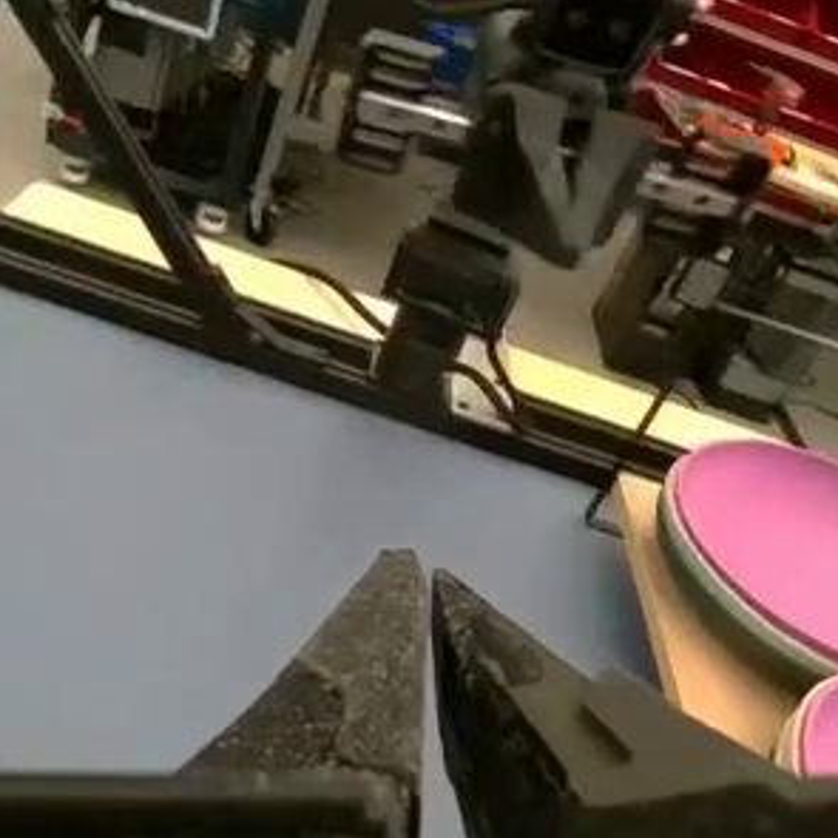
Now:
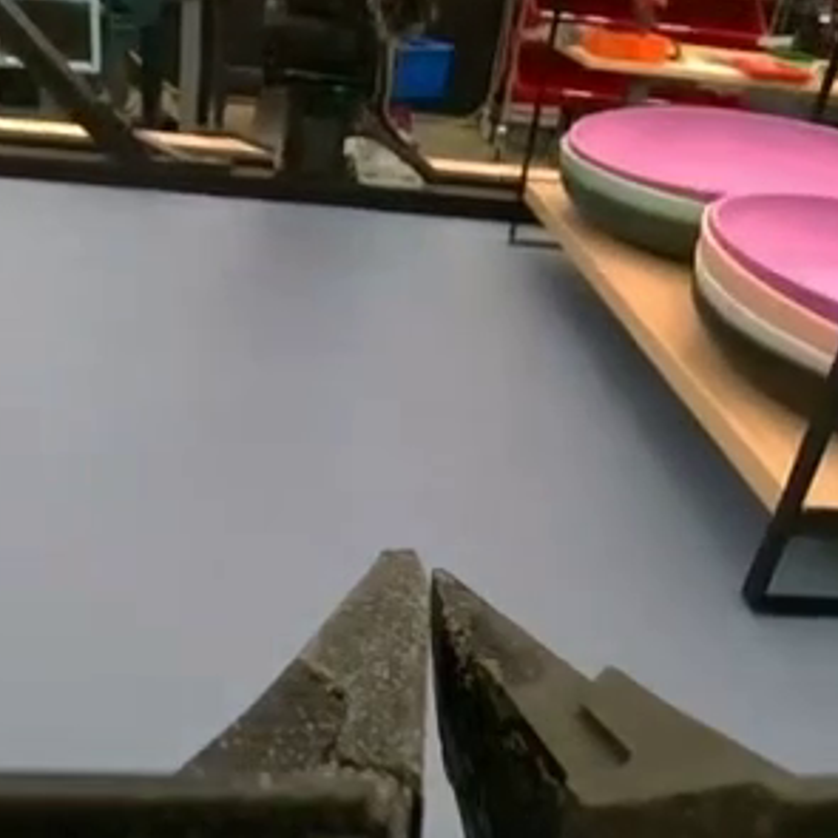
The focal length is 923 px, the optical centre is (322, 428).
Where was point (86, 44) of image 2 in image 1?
[205, 7]
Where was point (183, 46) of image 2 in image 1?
[299, 30]
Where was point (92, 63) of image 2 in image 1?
[207, 28]
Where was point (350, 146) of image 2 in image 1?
[450, 379]
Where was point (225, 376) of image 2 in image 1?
hidden
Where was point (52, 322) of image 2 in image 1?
[117, 589]
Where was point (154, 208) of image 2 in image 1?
[241, 398]
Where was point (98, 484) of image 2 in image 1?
out of view
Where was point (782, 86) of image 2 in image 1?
out of view
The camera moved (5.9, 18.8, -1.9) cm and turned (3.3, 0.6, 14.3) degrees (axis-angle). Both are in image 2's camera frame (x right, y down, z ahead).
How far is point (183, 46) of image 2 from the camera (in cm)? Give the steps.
Match in image 1: (299, 30)
Lens distortion: small
Without the rotation = (299, 30) rotated by (-3.3, -0.6, -14.3) degrees = (201, 109)
Shift in y = 109 - 46 = 63 px
Pixels from centre = 109 - 428 = -319 px
Depth = (focal length * move down - pixels from centre * move ahead) / shift = (923 * 18.8 - (-319) * (-1.9)) / 63 = (17352.4 - 606.1) / 63 = 16746.3 / 63 = 265.8 cm
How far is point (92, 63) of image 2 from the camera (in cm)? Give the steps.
Match in image 1: (207, 28)
Lens distortion: small
Without the rotation = (207, 28) rotated by (-3.3, -0.6, -14.3) degrees = (113, 129)
Shift in y = 129 - 63 = 66 px
Pixels from centre = 129 - 428 = -299 px
Depth = (focal length * move down - pixels from centre * move ahead) / shift = (923 * 18.8 - (-299) * (-1.9)) / 66 = (17352.4 - 568.1) / 66 = 16784.3 / 66 = 254.3 cm
